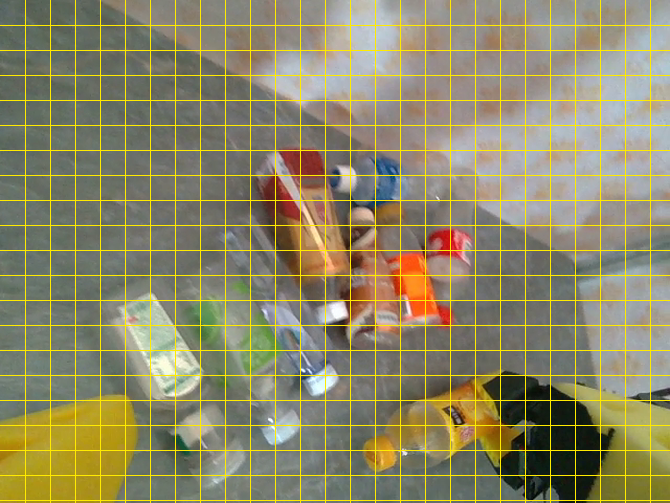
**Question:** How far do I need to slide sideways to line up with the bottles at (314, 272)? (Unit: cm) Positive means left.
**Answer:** +2.0

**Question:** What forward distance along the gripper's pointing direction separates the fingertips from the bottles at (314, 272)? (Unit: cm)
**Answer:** 28.1

